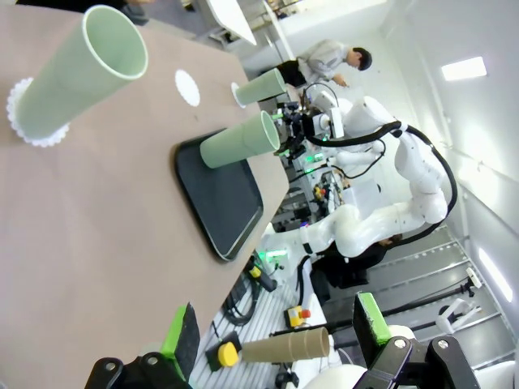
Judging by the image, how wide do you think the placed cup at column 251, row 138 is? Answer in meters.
0.071 metres.

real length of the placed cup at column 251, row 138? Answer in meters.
0.172 metres.

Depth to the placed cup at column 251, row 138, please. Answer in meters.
0.569 metres.

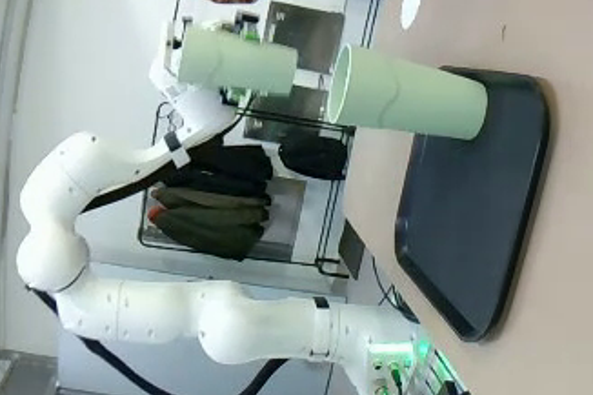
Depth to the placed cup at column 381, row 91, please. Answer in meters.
0.649 metres.

